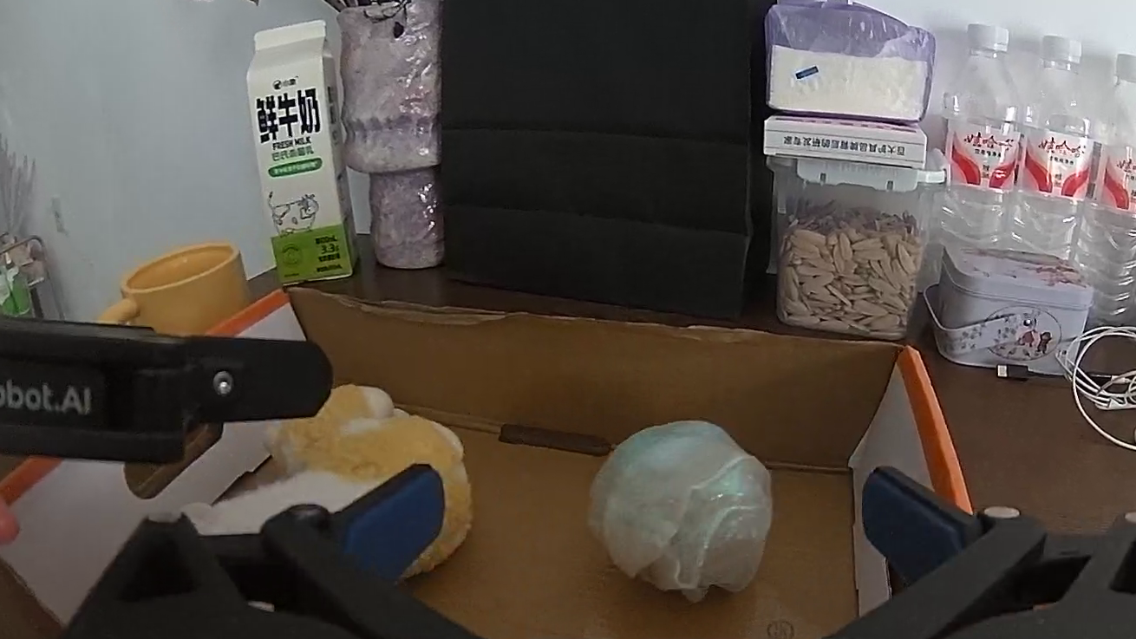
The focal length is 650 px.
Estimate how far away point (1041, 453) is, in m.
0.298
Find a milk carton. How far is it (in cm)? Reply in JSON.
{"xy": [295, 117], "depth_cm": 46.8}
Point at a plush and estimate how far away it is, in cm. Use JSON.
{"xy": [338, 453], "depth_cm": 21.1}
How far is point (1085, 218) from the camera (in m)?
0.406
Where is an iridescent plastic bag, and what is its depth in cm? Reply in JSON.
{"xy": [680, 501], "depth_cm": 20.8}
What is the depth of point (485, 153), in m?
0.484
